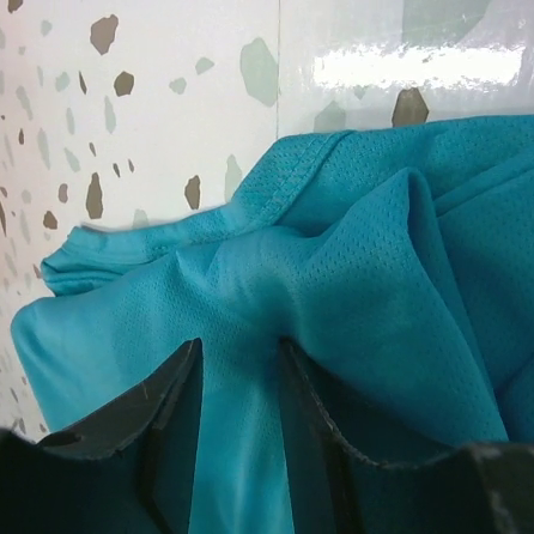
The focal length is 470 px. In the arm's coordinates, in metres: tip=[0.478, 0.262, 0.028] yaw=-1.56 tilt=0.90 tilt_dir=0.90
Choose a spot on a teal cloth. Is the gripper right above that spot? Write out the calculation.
Teal cloth: pixel (432, 258)
Where the gripper would land: (239, 351)
Offset right in the image ≈ 0.058 m
Offset up in the image ≈ 0.044 m
Image right, in the arm's axes = (cos(yaw), sin(yaw)) = (cos(-1.56), sin(-1.56)) = (0.011, -1.000)
Image up, in the arm's axes = (-sin(yaw), cos(yaw)) = (1.000, 0.011)
Move = offset right · image right + offset up · image up = 0.058 · (0.011, -1.000) + 0.044 · (1.000, 0.011) = (0.045, -0.058) m
Goal = tip + move = (0.478, 0.262) + (0.045, -0.058) = (0.523, 0.204) m
Distance to move = √(0.045² + (-0.058)²) = 0.073 m
Lined up (within 0.02 m)? 0.073 ≥ 0.02, so no
